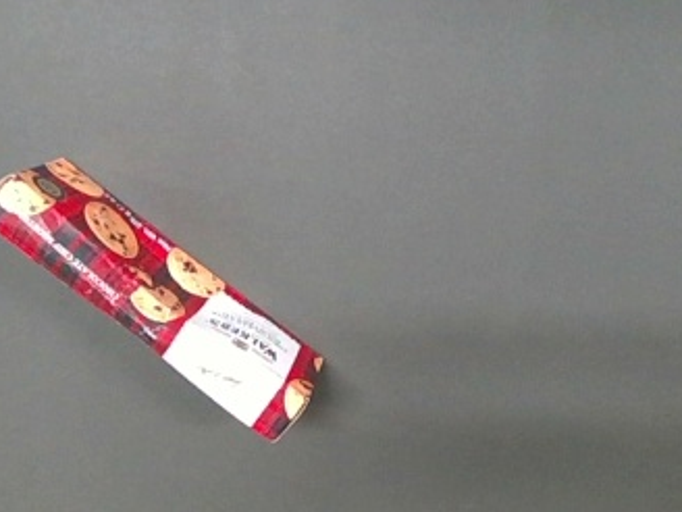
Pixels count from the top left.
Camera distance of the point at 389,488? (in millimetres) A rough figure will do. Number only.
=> 597
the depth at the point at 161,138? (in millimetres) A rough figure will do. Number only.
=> 541
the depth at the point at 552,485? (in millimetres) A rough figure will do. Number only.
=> 603
